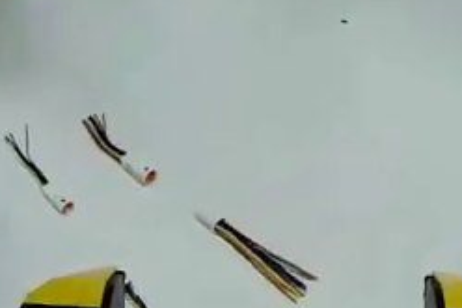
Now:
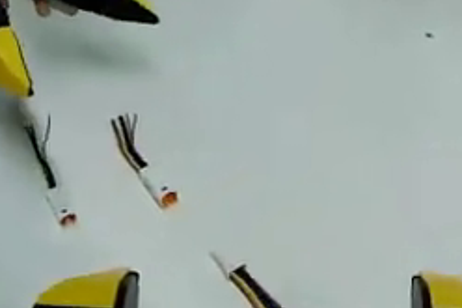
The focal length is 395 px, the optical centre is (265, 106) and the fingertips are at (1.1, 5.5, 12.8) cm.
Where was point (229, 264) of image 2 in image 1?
[212, 219]
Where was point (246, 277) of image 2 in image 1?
[228, 227]
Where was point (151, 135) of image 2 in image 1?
[120, 128]
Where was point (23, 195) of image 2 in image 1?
[17, 194]
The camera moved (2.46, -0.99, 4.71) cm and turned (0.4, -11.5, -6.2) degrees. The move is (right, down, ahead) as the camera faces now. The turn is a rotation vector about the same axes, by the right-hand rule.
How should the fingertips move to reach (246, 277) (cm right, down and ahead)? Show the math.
Same point in image 1: (228, 227)
Lens distortion: large, but it has little effect on this depth
With the camera's turn undone = (228, 227) rotated by (-0.4, 11.5, 6.2) degrees = (294, 229)
Disparity in x = 294 − 246 = 48 px
Pixels from centre = 294 − 265 = 29 px
Depth = (focal length × move right − pixels from centre × move ahead) ÷ disparity = (395 × 2.46 − 29 × 4.71) ÷ 48 = (971.7 − 136.59) ÷ 48 = 835.11 ÷ 48 = 17.4 cm
Right of the camera ≈ -0.9 cm
Down from the camera ≈ 8.0 cm
Offset = (right, down, depth) − fingertips = (-0.9, 8.0, 17.4) − (1.1, 5.5, 12.8) = (-2.0, 2.5, 4.6) cm
Would closing now pinch that exact spot? no
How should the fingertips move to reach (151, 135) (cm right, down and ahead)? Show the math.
Same point in image 1: (120, 128)
Lens distortion: too large to triangulate
Estimated depth ≈ 26.1 cm
Right of the camera ≈ -7.7 cm
Down from the camera ≈ 1.9 cm
Offset = (right, down, depth) − fingertips = (-7.7, 1.9, 26.1) − (1.1, 5.5, 12.8) = (-8.8, -3.6, 13.3) cm
Would closing now pinch that exact spot? no
